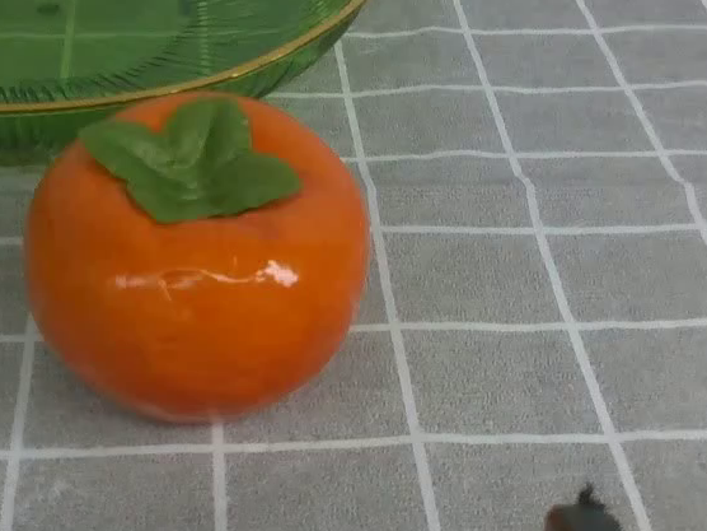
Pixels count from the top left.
The real width of the persimmon located at x=193, y=273 is roughly 0.078 metres.
